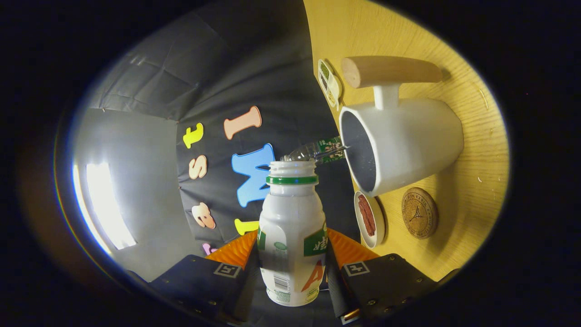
Quick check: how far is the white plastic bottle located at <292, 227> from the small white tray located at <330, 82> in centimetres? A rough figure will do. Use a full sentence.
From the white plastic bottle located at <292, 227> to the small white tray located at <330, 82> it is 41 cm.

What distance is the small white tray located at <330, 82> from the camera at in centimetres? A rough figure will do. Use a full sentence.
The distance from the camera to the small white tray located at <330, 82> is 34 cm.

Looking at this photo, what's the depth of the white plastic bottle located at <292, 227> in centimetres? A rough figure will do. Use a full sentence.
The white plastic bottle located at <292, 227> lies at roughly 9 cm from the camera.

quick q: the point at <297, 241> farther from cam than the point at <387, 200>? Write 1 for yes and 0 for no.
0

Need depth of the point at <288, 219> from the camera. Give it in centimetres. A rough figure will do. Use a full sentence.
The camera is separated from the point at <288, 219> by 9 cm.

